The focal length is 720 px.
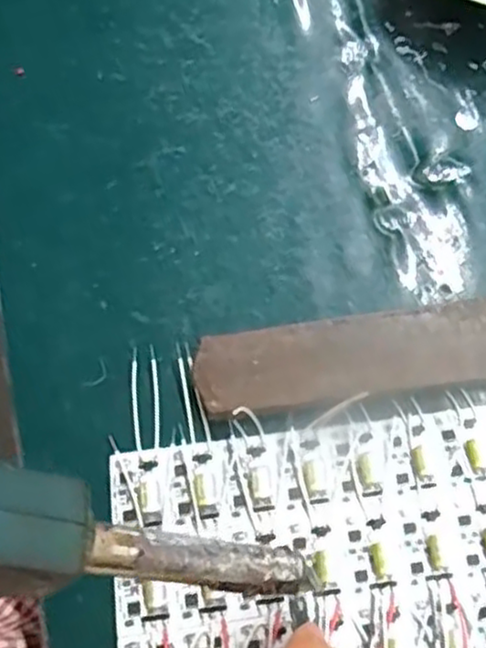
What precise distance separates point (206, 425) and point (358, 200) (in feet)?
0.41

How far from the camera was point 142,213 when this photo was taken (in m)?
0.34

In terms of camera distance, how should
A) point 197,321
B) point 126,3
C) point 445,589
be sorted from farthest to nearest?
point 126,3 → point 197,321 → point 445,589

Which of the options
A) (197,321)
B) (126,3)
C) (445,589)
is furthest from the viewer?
(126,3)

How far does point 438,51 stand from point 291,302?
0.487ft

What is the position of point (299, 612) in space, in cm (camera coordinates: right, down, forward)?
(2.2, 11.3, 28.4)

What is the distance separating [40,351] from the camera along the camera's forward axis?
32.9 cm

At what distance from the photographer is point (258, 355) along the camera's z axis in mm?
297

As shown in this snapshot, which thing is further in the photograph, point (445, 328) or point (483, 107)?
point (483, 107)

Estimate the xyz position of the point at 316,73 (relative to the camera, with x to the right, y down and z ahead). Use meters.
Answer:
(0.036, -0.123, 0.347)

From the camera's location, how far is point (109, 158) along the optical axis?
34.4 centimetres

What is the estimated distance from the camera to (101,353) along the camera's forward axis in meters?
0.32

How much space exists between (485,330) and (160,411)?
141mm

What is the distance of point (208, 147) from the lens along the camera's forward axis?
342 mm

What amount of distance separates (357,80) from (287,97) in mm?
35

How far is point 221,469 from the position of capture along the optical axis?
29.9 centimetres

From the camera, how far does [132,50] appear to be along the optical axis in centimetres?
36.0

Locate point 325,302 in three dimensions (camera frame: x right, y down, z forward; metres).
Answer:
(0.037, -0.010, 0.318)

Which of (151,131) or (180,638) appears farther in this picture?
(151,131)

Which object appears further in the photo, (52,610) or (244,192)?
(244,192)

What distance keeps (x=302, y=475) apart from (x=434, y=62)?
21.0cm

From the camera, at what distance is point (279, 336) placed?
30.0 cm

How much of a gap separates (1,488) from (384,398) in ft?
0.53
